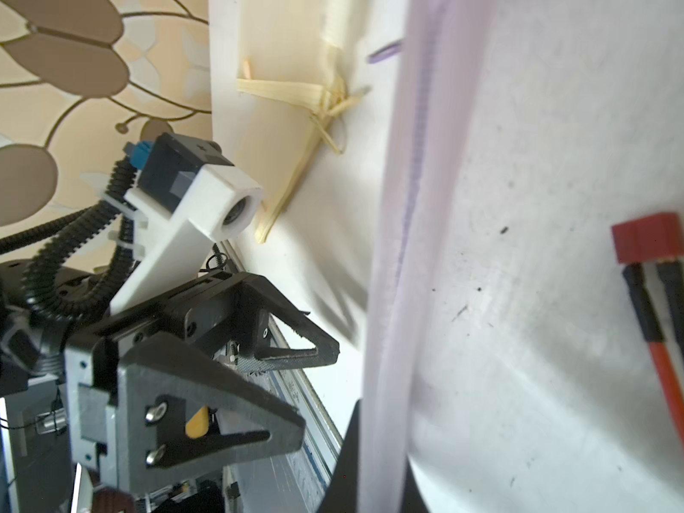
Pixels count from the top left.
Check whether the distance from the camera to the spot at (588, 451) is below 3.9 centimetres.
Nope.

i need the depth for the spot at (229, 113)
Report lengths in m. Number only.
0.429

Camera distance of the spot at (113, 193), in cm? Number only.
16.7

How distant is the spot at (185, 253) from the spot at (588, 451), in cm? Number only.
20.1

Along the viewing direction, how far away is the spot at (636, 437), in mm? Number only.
80

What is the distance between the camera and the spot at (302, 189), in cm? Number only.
24.4

